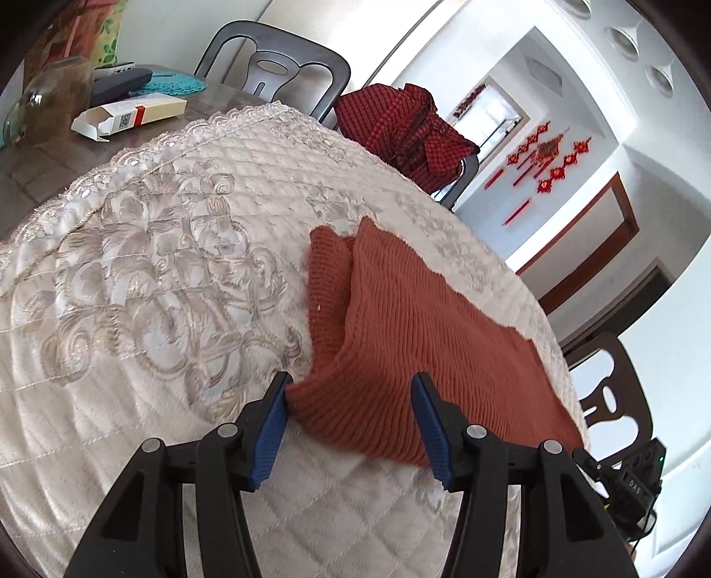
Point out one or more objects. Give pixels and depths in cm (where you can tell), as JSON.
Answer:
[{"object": "rust-orange ribbed knit garment", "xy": [400, 320]}, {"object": "glass jar", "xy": [48, 106]}, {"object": "dark chair", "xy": [276, 75], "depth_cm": 50.4}, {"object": "red checked garment", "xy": [404, 133], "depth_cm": 66.4}, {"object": "quilted cream table cover", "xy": [169, 276], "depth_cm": 11.8}, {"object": "white box", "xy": [129, 116]}]

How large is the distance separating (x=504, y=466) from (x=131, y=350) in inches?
5.51

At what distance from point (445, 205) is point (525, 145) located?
312.0 centimetres

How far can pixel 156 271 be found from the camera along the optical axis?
11.4 cm

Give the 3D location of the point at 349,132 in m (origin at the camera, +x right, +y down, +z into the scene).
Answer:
(-0.004, -0.498, 0.683)

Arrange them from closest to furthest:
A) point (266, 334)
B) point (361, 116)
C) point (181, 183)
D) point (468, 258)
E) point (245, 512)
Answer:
point (245, 512) → point (266, 334) → point (181, 183) → point (468, 258) → point (361, 116)

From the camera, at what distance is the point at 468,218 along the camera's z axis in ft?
10.777

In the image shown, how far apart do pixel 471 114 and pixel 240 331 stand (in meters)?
3.998

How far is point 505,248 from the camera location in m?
2.412

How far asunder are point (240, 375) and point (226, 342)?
17 mm

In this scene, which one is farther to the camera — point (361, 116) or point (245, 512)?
point (361, 116)

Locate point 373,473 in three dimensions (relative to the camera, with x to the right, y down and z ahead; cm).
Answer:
(1.1, 8.4, 11.8)

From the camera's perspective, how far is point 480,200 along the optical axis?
10.374 feet

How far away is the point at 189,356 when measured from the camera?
10.3cm

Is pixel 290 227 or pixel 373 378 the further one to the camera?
pixel 290 227

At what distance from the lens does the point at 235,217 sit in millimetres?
173

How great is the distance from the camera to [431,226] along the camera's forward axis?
1.350 ft

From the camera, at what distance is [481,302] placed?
1.114 feet
